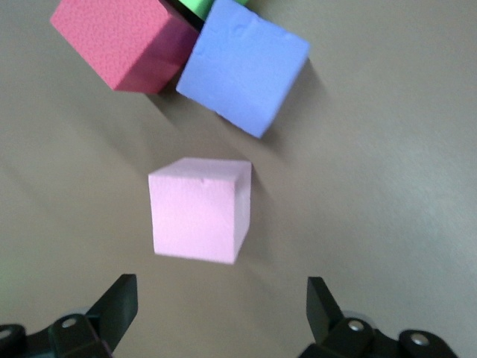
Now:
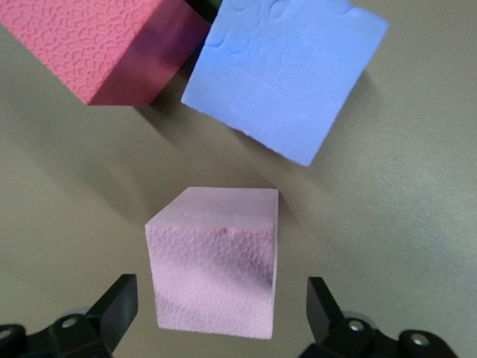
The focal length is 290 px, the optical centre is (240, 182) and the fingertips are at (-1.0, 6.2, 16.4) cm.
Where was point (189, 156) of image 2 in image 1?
[186, 134]
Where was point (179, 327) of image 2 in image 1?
[169, 252]
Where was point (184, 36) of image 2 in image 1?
[183, 45]
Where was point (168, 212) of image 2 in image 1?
[165, 169]
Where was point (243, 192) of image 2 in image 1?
[224, 162]
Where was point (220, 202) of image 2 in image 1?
[204, 166]
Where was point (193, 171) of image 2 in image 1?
[188, 146]
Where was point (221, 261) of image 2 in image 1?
[200, 203]
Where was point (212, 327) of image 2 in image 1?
[192, 252]
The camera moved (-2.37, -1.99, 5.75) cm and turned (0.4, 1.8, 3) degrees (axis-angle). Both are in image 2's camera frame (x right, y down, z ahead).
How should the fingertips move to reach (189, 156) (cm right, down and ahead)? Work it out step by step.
In image 1: (186, 134)
Lens distortion: small
With the camera's turn undone = (186, 134) rotated by (-0.4, -1.8, -3) degrees = (174, 139)
Disparity in y = 139 - 156 = -17 px
Pixels from centre = 139 - 182 = -43 px
Depth = (focal length · move down - pixels from centre · move ahead) / disparity = (290 · (-1.99) - (-43) · 5.75) / (-17) = (-577.1 - (-247.25)) / (-17) = -329.85 / (-17) = 19.4 cm
Right of the camera = (x - centre x) · depth / focal length = (189 - 240) · 19.4 / 290 = -3.4 cm
Down from the camera = (y - centre y) · depth / focal length = (156 - 182) · 19.4 / 290 = -1.7 cm
From the fingertips = (right, down, depth) - fingertips = (-3.4, -1.7, 19.4) - (-1.0, 6.2, 16.4) = (-2.4, -7.9, 3.0) cm
Between the fingers? no
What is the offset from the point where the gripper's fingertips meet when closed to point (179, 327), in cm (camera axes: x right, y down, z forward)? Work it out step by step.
In image 1: (169, 252)
Lens distortion: small
With the camera's turn undone = (169, 252) rotated by (-0.4, -1.8, -3) degrees = (163, 259)
Disparity in y = 259 - 327 = -68 px
Pixels from centre = 259 - 182 = 77 px
Depth = (focal length · move down - pixels from centre · move ahead) / disparity = (290 · (-1.99) - 77 · 5.75) / (-68) = (-577.1 - 442.75) / (-68) = -1019.85 / (-68) = 15.0 cm
Right of the camera = (x - centre x) · depth / focal length = (179 - 240) · 15.0 / 290 = -3.2 cm
Down from the camera = (y - centre y) · depth / focal length = (327 - 182) · 15.0 / 290 = 7.5 cm
From the fingertips = (right, down, depth) - fingertips = (-3.2, 7.5, 15.0) - (-1.0, 6.2, 16.4) = (-2.2, 1.3, -1.4) cm
Between the fingers? maybe
